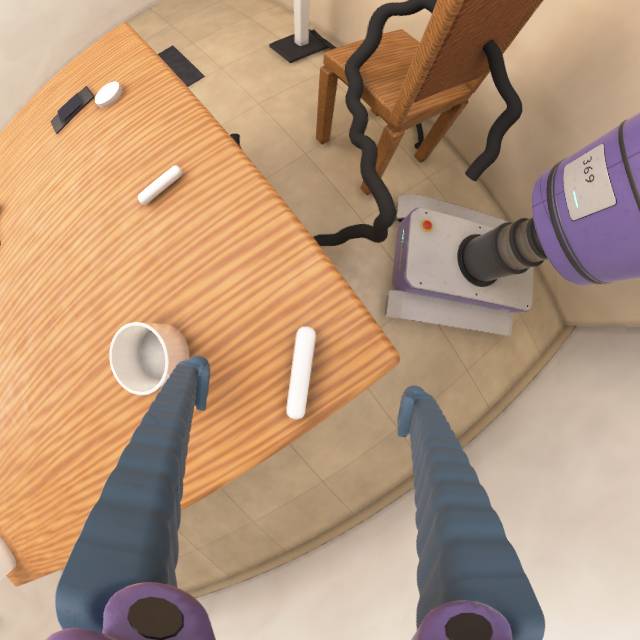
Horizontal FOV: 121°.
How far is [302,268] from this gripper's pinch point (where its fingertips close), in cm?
22.3

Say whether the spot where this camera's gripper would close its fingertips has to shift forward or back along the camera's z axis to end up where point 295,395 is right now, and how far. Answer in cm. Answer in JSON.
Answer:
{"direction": "forward", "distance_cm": 13.4}

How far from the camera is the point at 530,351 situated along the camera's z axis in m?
1.242

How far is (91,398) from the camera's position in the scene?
1.429 feet

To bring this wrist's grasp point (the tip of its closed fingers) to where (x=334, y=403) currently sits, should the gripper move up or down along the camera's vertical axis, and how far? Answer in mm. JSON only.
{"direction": "down", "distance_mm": 53}

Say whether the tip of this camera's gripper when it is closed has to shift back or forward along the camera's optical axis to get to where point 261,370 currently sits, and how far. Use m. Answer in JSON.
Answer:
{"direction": "forward", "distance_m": 0.157}

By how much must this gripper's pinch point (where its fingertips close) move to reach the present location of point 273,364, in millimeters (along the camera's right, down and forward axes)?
(-55, -8, 158)

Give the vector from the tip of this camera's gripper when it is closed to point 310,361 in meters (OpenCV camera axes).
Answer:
(0.001, -0.016, 0.140)

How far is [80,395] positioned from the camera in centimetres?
43.4

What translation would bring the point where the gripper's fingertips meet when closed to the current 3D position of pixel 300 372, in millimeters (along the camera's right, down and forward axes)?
(-13, -1, 134)

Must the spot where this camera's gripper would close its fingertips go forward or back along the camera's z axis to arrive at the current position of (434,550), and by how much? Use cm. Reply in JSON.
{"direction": "back", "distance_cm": 22.3}

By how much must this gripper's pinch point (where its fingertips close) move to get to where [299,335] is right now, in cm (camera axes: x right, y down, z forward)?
(-1.4, -5.3, 13.6)

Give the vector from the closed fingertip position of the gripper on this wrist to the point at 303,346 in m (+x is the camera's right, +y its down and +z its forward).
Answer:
(-0.008, -0.038, 0.134)

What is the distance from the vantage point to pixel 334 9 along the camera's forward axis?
3.296 feet

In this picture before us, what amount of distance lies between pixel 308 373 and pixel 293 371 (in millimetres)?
22

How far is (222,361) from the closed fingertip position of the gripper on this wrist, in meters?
0.206

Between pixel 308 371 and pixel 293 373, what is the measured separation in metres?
0.022

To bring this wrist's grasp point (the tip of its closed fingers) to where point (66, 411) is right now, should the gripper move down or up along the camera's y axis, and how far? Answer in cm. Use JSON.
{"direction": "down", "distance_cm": 10.5}

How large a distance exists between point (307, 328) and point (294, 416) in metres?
0.131

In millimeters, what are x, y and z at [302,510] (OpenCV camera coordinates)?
(-79, 862, 1186)
